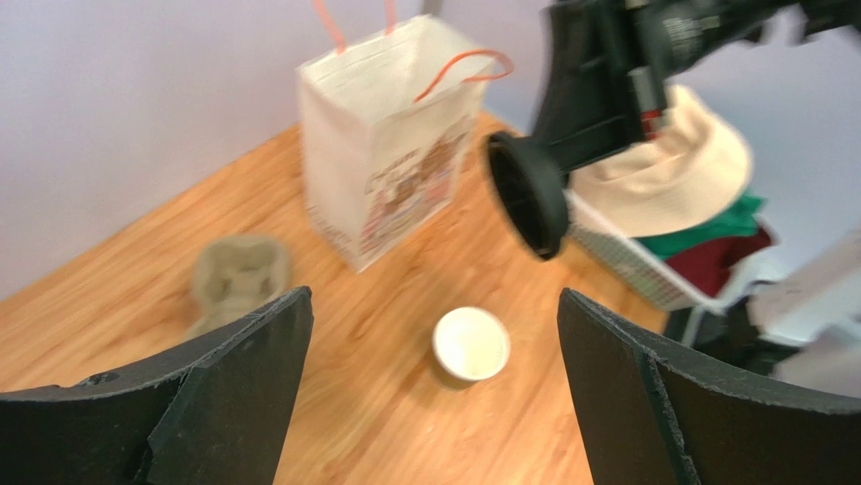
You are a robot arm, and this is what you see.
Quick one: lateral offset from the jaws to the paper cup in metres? 0.042 right
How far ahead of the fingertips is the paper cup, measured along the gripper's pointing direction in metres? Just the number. 0.184
